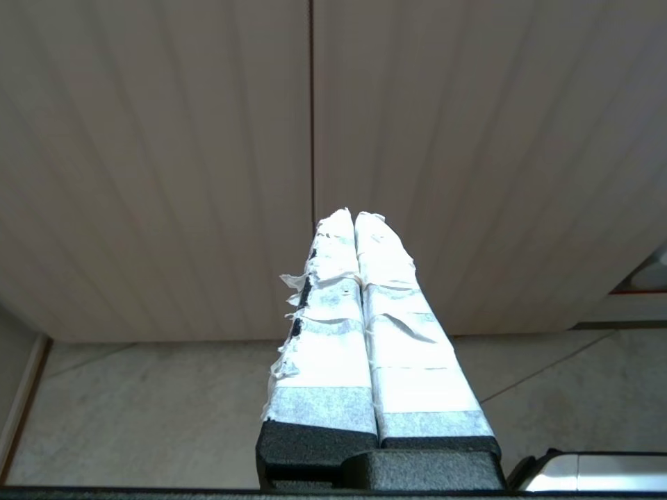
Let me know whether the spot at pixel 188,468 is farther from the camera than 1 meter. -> no
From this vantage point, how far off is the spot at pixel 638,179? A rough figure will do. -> ~0.46 meters
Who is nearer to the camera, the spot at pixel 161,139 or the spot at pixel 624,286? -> the spot at pixel 161,139
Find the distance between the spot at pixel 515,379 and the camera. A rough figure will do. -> ~0.78 meters
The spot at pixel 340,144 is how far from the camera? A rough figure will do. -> ~0.39 meters
